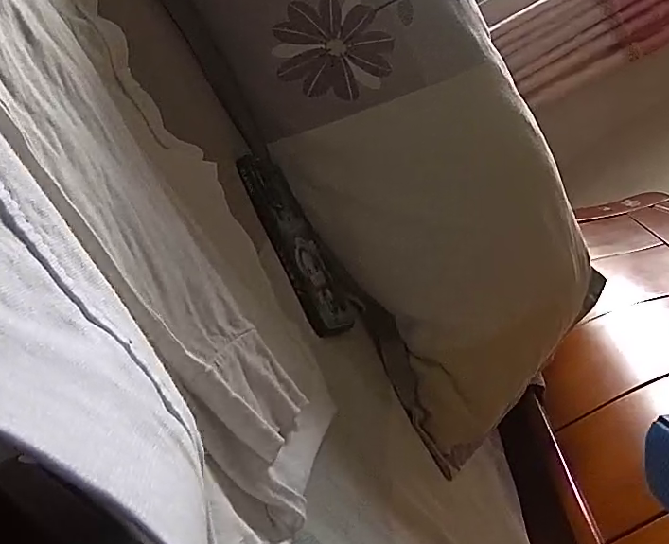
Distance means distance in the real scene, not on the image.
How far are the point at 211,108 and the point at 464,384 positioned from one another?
1.100 feet

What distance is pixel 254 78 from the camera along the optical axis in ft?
2.010

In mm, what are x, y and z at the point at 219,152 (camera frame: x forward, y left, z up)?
(547, 92, 93)

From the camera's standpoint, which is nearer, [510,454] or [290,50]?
[290,50]

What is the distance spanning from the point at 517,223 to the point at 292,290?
25.4cm

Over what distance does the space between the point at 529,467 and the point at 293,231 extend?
1.785 ft

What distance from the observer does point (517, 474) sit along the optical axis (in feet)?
3.050

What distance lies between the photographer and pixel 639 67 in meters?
2.460

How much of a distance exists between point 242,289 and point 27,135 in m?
0.183

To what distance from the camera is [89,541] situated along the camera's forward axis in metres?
0.072

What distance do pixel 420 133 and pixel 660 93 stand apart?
227.9 centimetres

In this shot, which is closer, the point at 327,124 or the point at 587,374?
the point at 327,124

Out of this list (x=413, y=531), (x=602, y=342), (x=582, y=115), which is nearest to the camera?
(x=413, y=531)

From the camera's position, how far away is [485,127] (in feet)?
2.193

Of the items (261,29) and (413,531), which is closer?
(413,531)

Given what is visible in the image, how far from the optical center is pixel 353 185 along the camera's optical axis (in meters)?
0.621

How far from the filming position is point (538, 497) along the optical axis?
862 millimetres

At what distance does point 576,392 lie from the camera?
103.8 centimetres

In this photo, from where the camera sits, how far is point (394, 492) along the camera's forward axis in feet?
1.571

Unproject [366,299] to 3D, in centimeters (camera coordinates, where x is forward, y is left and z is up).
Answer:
(65.8, -3.0, -2.6)

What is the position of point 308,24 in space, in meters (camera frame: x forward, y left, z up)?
(0.603, 0.027, 0.219)

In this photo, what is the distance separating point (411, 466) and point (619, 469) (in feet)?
1.427

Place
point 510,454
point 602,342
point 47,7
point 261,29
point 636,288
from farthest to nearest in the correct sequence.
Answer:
point 636,288 > point 602,342 > point 510,454 > point 261,29 > point 47,7
